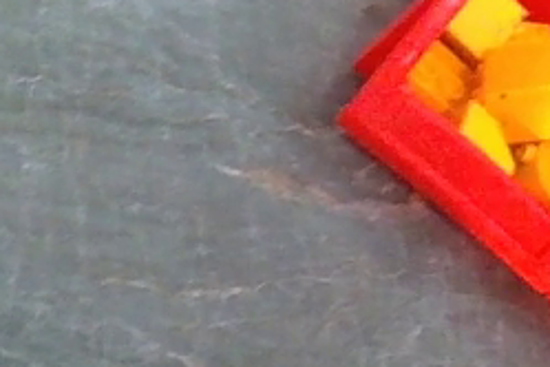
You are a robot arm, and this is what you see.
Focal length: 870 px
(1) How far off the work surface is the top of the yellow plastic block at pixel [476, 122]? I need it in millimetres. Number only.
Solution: 35
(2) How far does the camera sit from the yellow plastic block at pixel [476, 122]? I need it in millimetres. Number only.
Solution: 378
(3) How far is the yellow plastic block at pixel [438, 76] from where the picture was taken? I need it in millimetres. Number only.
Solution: 403
